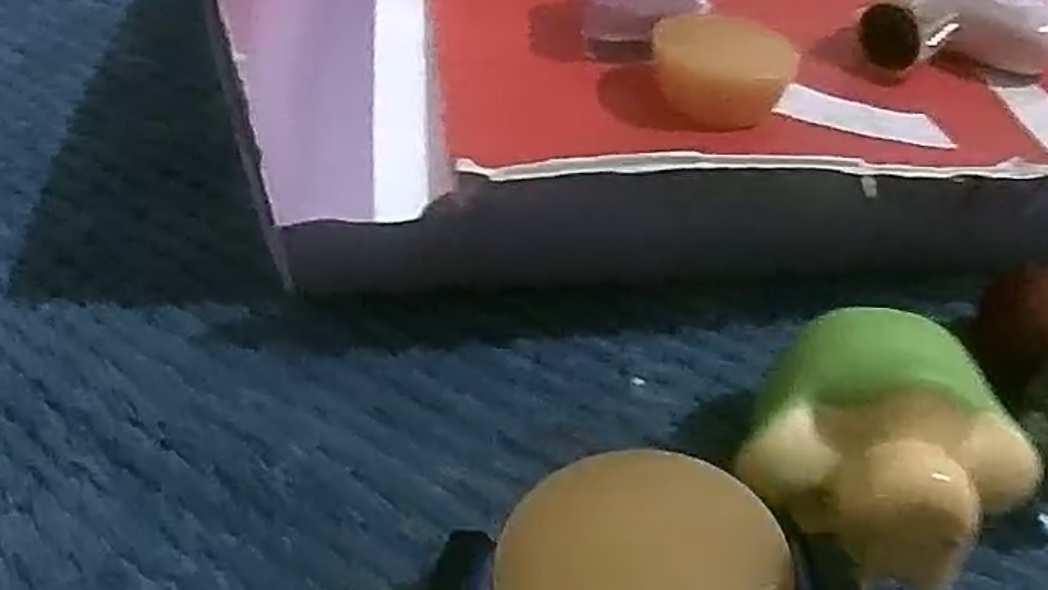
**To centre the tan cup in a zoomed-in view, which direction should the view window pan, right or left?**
right

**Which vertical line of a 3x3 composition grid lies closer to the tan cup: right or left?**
right

